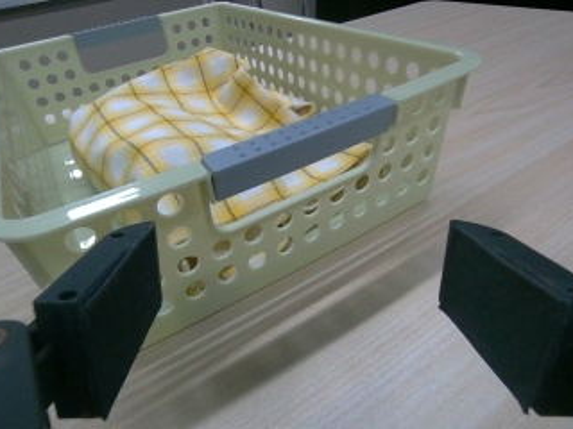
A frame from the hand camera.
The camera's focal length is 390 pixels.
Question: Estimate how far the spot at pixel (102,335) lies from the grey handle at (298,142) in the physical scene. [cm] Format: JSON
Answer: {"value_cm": 9}

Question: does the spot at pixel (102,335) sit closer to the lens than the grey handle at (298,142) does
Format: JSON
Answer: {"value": true}

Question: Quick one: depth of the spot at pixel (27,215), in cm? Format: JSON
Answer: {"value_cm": 15}

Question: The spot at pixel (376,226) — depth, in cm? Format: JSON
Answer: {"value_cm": 22}

